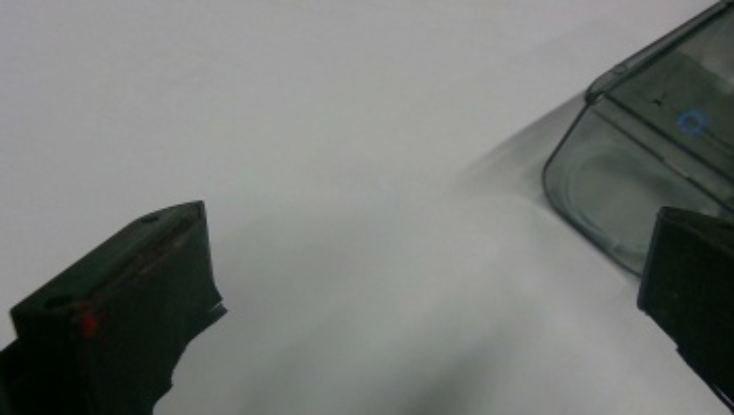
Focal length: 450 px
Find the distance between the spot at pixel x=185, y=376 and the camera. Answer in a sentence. The distance between the lens and the spot at pixel x=185, y=376 is 11.7 centimeters.
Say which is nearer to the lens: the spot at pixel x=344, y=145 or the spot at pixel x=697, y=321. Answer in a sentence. Of the spot at pixel x=344, y=145 and the spot at pixel x=697, y=321, nearest the camera position is the spot at pixel x=697, y=321.
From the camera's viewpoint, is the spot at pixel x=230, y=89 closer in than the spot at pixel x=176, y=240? no
